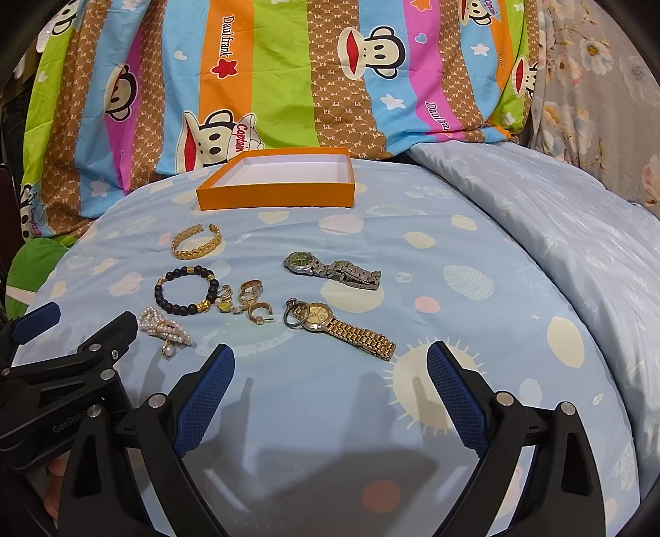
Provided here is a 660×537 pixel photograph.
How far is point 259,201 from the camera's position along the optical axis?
1.000 ft

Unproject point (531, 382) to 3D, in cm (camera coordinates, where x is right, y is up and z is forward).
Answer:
(13.9, -7.3, 12.6)

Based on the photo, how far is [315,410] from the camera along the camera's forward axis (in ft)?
0.42

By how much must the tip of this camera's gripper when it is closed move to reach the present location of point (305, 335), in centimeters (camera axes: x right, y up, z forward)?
(-1.8, -0.1, 3.6)

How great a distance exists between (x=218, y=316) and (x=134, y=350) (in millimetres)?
77

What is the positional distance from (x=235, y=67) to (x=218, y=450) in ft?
2.39

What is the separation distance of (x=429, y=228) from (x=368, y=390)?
0.665 feet

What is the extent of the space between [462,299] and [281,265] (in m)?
0.15

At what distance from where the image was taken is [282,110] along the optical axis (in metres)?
0.49

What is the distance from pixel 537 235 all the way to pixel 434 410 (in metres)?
0.24

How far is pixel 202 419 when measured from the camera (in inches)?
2.90

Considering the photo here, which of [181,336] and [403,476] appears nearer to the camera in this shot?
[403,476]

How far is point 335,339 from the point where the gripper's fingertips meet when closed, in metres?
0.03

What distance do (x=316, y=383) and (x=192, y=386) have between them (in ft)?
0.26

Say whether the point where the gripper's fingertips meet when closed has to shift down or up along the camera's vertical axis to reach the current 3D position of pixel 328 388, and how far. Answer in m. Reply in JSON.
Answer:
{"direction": "down", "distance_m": 0.027}

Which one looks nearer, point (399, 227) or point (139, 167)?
point (399, 227)

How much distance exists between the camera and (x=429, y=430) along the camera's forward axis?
115mm

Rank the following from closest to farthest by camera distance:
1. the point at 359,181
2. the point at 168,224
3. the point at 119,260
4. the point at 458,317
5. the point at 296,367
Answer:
the point at 296,367, the point at 458,317, the point at 119,260, the point at 168,224, the point at 359,181

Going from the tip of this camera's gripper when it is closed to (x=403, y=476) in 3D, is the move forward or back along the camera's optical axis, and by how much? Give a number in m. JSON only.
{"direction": "back", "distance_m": 0.031}

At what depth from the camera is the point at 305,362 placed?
15.0 centimetres

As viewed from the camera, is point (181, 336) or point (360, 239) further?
point (360, 239)

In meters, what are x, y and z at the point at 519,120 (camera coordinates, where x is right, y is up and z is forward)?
(0.733, 0.612, 0.642)

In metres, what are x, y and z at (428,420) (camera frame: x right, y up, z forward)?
(0.055, -0.080, 0.120)

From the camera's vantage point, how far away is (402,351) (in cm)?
15.5

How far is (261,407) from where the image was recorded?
127mm

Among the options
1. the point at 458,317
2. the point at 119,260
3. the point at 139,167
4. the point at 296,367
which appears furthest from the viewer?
the point at 139,167

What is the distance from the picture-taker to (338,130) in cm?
52.2
